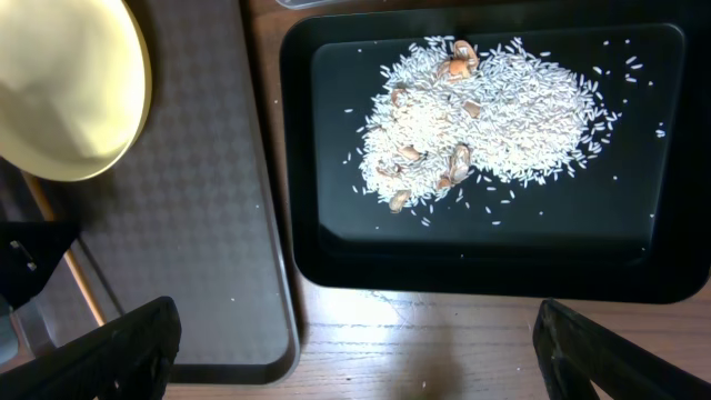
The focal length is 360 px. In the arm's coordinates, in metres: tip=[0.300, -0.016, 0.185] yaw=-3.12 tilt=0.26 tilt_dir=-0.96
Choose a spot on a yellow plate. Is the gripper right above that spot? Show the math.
Yellow plate: at (74, 65)
Spot straight below the gripper: (390, 192)
Offset right in the picture ≈ -0.266 m
Offset up in the picture ≈ 0.100 m
Picture right, in the arm's axes = (cos(yaw), sin(yaw)) = (cos(-3.12), sin(-3.12)) = (-1.000, -0.022)
Picture up, in the arm's axes = (-sin(yaw), cos(yaw)) = (0.022, -1.000)
Move = offset right × picture right + offset up × picture up = -0.266 × (-1.000, -0.022) + 0.100 × (0.022, -1.000) = (0.268, -0.094) m
New position = tip + move = (0.300, -0.016) + (0.268, -0.094) = (0.568, -0.110) m
Distance to move = √(0.268² + (-0.094)²) = 0.284 m
Lined up (within 0.02 m)? 0.284 ≥ 0.02, so no
